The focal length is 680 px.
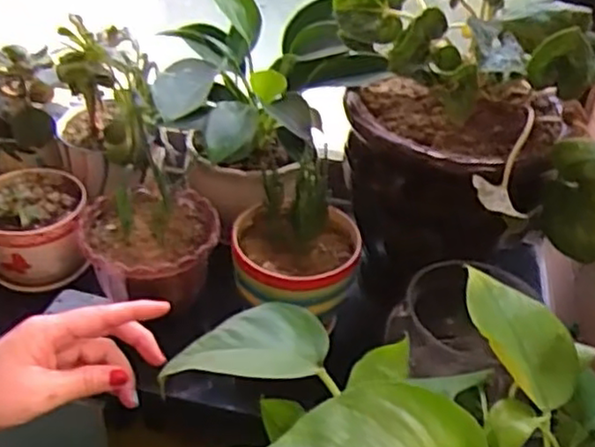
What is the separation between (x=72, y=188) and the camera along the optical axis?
0.80 meters

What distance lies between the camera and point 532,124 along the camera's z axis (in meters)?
0.68

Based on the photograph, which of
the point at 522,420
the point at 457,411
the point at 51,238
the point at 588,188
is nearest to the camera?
the point at 457,411

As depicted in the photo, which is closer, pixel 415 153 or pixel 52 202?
pixel 415 153

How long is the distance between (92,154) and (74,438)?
78.4 cm

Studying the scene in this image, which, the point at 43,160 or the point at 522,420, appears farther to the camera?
the point at 43,160

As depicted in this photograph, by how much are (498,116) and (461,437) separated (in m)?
0.41

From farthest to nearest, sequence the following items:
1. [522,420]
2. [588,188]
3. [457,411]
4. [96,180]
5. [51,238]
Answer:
[96,180] > [51,238] > [588,188] > [522,420] > [457,411]

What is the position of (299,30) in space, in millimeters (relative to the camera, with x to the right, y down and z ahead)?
(2, -207, 737)

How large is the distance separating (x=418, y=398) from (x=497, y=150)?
1.240 ft

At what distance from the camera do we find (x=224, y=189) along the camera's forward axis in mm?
808

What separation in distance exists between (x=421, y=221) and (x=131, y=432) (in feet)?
1.78

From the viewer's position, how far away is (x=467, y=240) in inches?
27.52

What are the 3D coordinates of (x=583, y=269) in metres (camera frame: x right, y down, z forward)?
(0.319, 0.051, 0.749)

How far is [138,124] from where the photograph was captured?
769 millimetres

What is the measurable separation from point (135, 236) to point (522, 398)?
0.43 metres

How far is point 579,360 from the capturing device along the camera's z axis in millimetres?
476

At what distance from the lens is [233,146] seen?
706 millimetres

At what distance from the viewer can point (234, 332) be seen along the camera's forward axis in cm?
44.0

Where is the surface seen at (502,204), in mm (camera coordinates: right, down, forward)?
(182, -17, 604)

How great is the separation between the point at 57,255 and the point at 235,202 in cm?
20.7

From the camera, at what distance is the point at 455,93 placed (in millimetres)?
591
